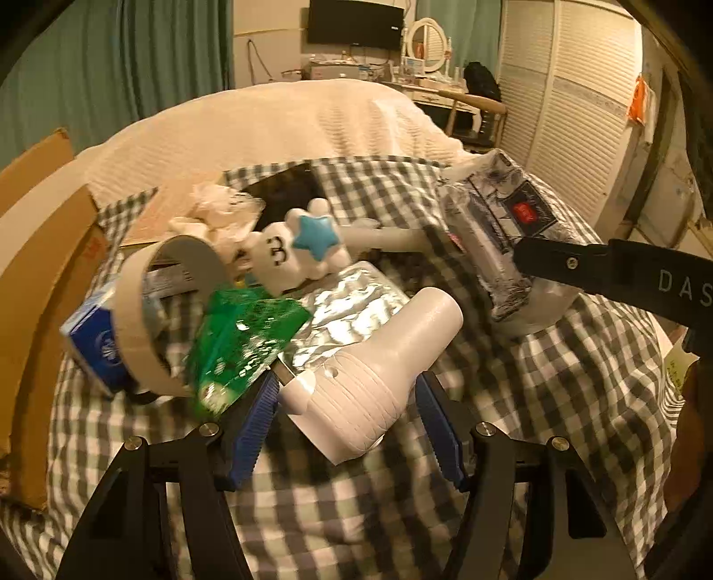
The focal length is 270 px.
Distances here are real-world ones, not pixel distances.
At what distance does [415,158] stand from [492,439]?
1.009ft

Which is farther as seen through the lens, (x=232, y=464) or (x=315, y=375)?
(x=315, y=375)

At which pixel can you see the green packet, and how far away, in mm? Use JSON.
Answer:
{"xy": [240, 348], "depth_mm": 112}

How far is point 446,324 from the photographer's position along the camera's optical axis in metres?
0.123

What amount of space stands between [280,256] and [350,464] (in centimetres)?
12.7

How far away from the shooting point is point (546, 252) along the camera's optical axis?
0.328 ft

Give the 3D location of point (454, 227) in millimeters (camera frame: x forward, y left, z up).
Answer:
(164, -70, 51)

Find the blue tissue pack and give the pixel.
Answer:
(96, 352)

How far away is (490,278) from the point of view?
0.143 metres

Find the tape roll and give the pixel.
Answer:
[147, 321]

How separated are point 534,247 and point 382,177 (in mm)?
195

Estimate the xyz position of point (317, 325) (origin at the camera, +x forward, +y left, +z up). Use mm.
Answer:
(158, 17, -12)

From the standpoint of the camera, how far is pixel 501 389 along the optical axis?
140 millimetres

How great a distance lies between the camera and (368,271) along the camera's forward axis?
0.625 feet

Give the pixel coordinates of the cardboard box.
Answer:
(31, 285)

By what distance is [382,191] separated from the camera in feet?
0.832

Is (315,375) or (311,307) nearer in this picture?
(315,375)

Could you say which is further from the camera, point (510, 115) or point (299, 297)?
point (510, 115)

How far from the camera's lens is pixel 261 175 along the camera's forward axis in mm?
268

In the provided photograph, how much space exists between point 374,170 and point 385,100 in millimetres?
320

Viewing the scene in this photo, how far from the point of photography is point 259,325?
11.8 centimetres
